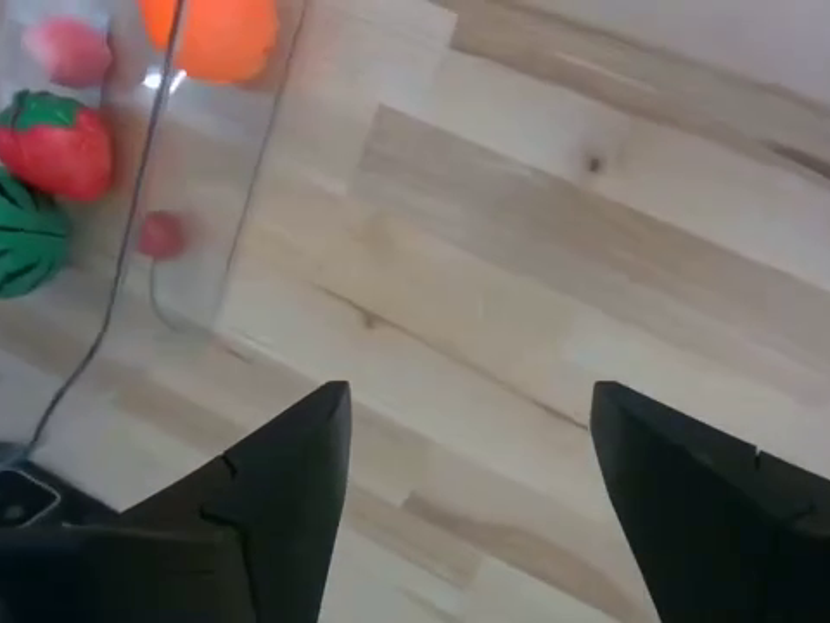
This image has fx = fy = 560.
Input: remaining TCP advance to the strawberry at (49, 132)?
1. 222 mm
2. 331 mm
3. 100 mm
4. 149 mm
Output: 4.
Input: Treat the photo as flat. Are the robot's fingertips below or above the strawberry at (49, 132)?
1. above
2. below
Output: 2.
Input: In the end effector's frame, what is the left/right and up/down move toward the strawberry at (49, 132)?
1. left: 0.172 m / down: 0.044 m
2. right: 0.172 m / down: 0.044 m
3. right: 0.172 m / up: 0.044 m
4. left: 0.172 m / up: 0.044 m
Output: 4.
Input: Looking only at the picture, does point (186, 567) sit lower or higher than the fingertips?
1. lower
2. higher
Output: 1.
